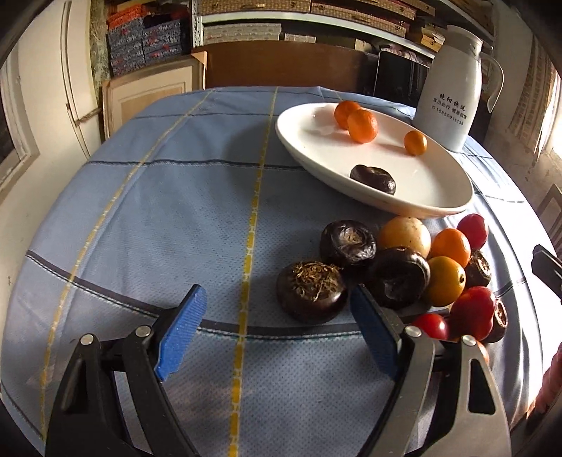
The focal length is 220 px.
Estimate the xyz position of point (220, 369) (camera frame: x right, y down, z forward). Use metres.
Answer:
(-0.032, 0.077, 0.100)

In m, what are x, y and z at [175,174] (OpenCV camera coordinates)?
(-0.111, -0.062, 0.210)

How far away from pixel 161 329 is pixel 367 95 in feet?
4.258

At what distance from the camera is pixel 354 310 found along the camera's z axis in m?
0.105

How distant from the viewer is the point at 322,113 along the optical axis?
29.2 cm

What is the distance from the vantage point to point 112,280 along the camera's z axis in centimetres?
12.7

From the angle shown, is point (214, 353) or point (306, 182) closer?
point (214, 353)

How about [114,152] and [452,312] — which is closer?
[452,312]

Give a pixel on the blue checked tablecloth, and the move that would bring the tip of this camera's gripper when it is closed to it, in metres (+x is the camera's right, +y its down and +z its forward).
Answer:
(158, 228), offset (-0.100, -0.037, 0.031)

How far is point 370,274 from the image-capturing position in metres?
0.120

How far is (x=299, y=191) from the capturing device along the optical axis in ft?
0.652

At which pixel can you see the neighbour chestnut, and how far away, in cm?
[398, 276], 11.3 cm

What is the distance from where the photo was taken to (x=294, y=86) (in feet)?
3.059

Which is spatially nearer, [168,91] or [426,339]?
[426,339]

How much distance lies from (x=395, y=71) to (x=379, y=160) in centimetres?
103.0

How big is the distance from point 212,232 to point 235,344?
0.286 feet

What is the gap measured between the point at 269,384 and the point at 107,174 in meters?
0.291

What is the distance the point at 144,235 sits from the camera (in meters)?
0.157

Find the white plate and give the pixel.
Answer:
[292, 140]

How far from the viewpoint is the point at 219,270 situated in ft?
0.466
